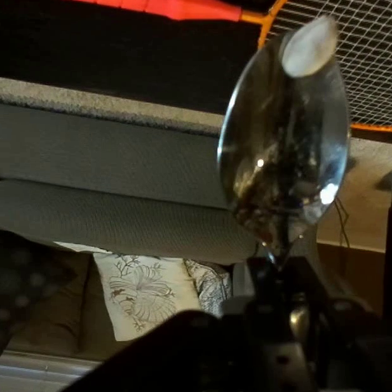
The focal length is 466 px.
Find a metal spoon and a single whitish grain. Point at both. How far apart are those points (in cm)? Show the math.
Metal spoon: at (287, 140), depth ≈ 15.0 cm
Single whitish grain: at (311, 47), depth ≈ 13.9 cm
Offset in the image plane ≈ 2.6 cm
Depth offset = 15.0 − 13.9 = 1.1 cm
Straight-line distance = √(offset in the image plane² + depth offset²) = √(2.6² + 1.1²) = 2.8 cm
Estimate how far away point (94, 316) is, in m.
1.962
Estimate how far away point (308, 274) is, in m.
0.149
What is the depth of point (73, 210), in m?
1.400
